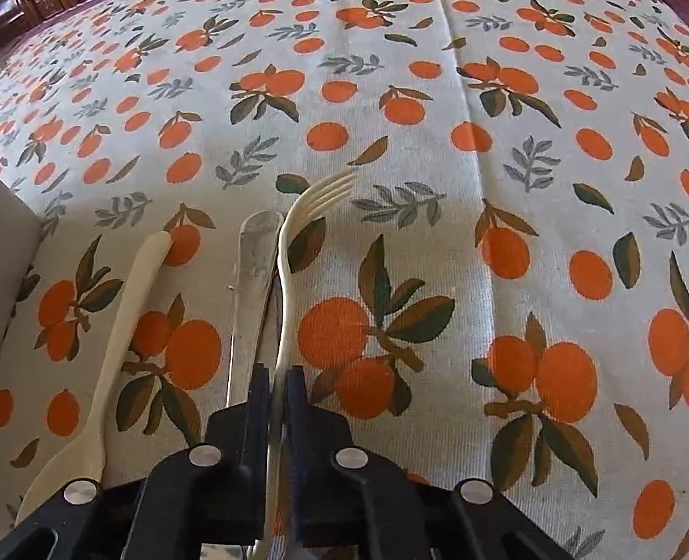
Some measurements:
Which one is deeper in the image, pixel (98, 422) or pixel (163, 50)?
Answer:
pixel (163, 50)
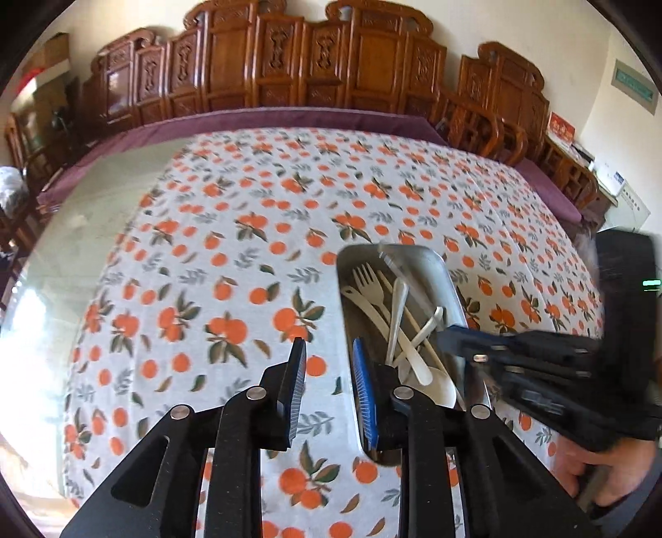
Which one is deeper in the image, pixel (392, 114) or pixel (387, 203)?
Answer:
pixel (392, 114)
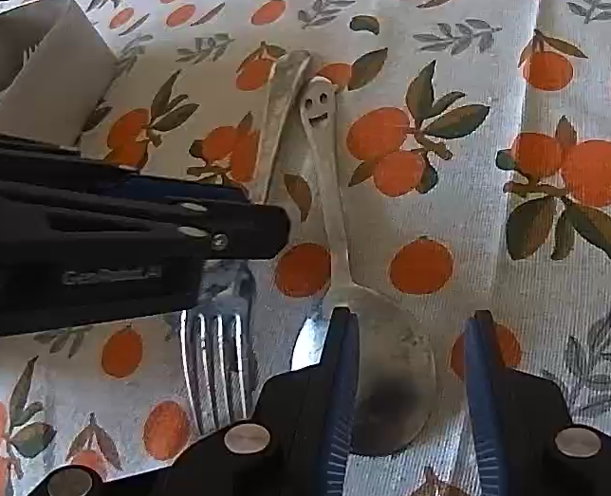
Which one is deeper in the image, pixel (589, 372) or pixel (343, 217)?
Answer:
pixel (343, 217)
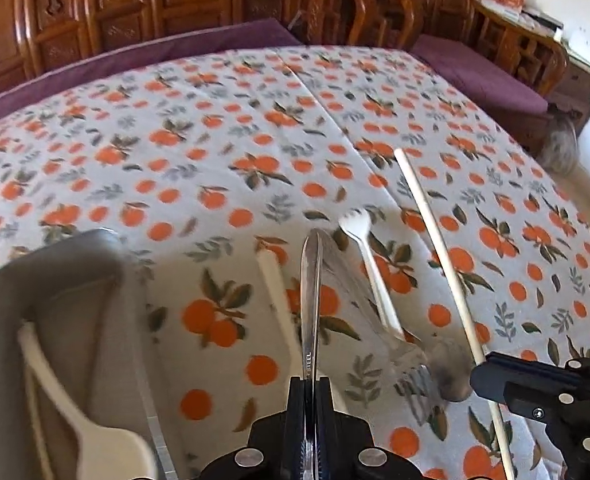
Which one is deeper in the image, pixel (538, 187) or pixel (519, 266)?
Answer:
pixel (538, 187)
